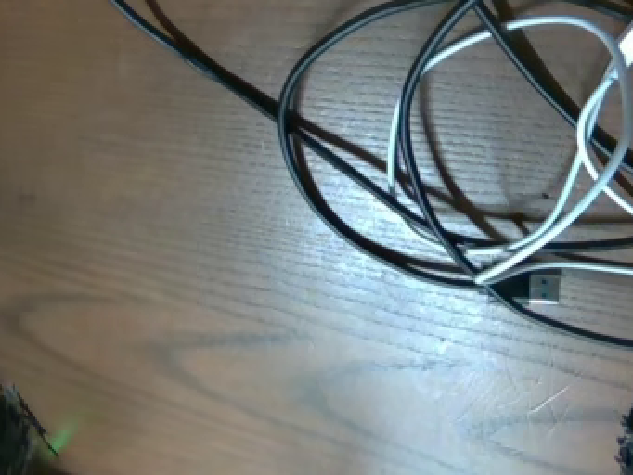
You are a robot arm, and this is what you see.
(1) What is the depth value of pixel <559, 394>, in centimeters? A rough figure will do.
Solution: Approximately 30 cm.
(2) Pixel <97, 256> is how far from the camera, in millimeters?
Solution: Roughly 345 mm.
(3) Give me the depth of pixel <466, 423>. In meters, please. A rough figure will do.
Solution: Pixel <466, 423> sits about 0.33 m away.
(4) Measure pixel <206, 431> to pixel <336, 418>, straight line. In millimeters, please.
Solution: Around 96 mm.
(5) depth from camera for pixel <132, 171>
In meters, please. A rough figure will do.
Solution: Roughly 0.31 m from the viewpoint.
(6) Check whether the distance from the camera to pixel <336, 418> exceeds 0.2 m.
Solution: yes
